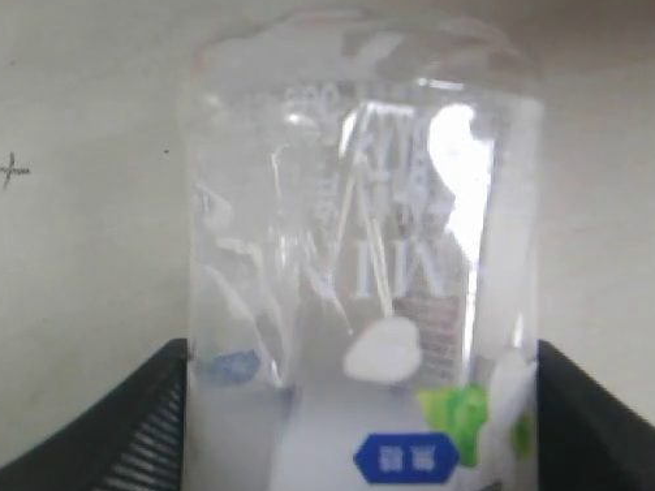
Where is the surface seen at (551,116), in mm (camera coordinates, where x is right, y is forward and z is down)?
(51, 144, -30)

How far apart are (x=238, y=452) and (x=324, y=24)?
0.100 meters

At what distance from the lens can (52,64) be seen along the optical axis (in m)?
0.163

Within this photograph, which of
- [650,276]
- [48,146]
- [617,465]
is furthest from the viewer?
[48,146]

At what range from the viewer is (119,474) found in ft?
0.270

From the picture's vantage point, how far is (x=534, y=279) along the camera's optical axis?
0.459 ft

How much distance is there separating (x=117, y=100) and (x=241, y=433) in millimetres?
101

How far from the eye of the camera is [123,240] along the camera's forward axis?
0.163m

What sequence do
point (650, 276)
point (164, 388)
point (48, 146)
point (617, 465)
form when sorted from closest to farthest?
1. point (617, 465)
2. point (164, 388)
3. point (650, 276)
4. point (48, 146)

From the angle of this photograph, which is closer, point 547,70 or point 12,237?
point 547,70

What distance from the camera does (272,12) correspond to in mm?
153

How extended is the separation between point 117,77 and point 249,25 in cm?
3.6

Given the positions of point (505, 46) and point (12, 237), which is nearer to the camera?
point (505, 46)

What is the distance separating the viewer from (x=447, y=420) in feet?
0.289

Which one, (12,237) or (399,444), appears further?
(12,237)

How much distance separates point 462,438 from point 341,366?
19mm

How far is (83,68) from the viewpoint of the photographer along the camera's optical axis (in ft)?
0.531

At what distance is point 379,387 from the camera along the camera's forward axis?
8.9cm

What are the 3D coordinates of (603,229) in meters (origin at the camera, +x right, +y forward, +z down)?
(0.063, 0.144, -0.004)

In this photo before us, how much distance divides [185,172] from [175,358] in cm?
6.3

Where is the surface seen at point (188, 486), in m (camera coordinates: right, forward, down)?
(-0.020, 0.099, 0.035)

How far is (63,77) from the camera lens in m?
0.163

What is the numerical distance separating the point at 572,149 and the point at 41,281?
0.439 feet
